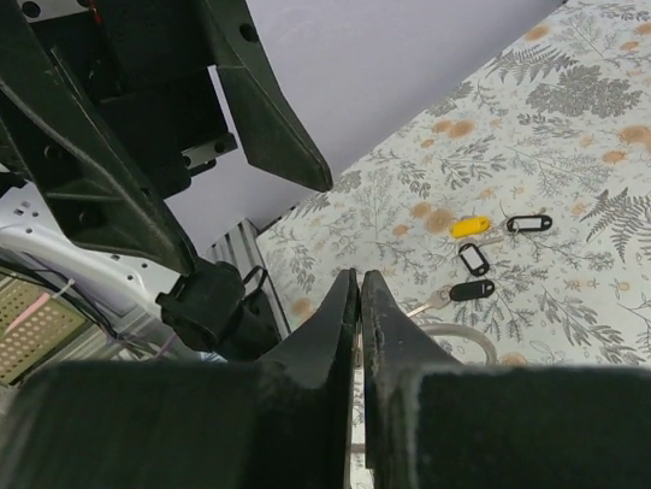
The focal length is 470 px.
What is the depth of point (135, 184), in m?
0.158
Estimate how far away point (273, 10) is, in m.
0.694
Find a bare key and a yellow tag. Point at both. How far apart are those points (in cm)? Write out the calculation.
Bare key: at (438, 300), depth: about 50.6 cm
Yellow tag: at (471, 227), depth: about 55.0 cm
Offset across the image: about 9.0 cm
Depth offset = 55.0 - 50.6 = 4.4 cm
Total distance = sqrt(offset across the image^2 + depth offset^2) = sqrt(9.0^2 + 4.4^2) = 10.0 cm
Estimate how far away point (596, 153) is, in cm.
53.5
